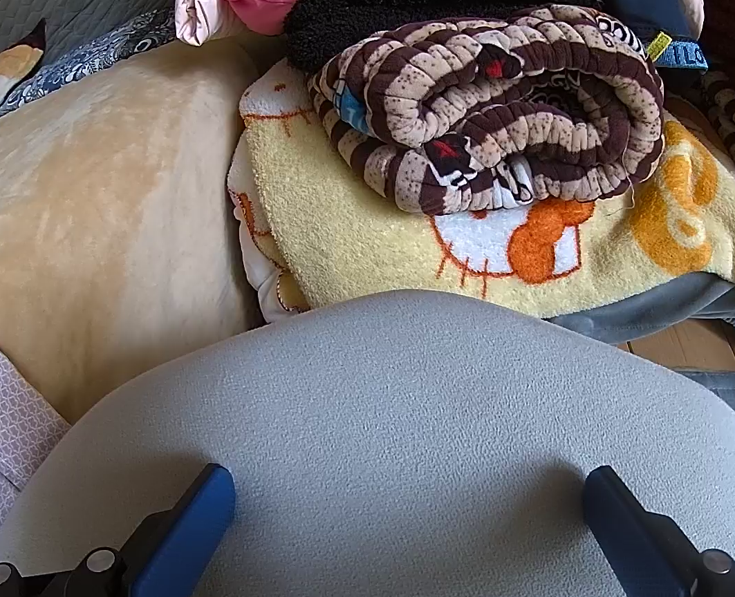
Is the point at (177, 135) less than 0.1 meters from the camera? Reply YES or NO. NO
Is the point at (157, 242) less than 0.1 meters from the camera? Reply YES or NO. NO
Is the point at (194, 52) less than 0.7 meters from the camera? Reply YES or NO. YES
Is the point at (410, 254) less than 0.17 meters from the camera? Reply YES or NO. NO
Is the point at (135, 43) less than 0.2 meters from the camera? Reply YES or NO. NO
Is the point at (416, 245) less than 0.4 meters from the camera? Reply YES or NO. YES
